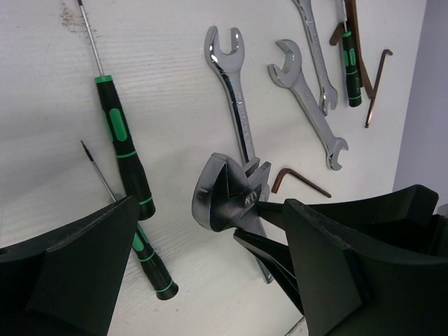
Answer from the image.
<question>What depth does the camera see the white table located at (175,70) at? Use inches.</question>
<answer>7.8 in or so.</answer>
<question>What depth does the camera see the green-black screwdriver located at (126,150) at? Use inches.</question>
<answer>6.9 in or so.</answer>
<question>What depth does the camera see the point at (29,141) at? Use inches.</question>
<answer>5.9 in or so.</answer>
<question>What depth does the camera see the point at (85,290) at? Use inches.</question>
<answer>3.6 in or so.</answer>
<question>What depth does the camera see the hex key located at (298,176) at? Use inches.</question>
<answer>13.3 in or so.</answer>
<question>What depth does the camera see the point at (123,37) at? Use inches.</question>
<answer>6.6 in or so.</answer>
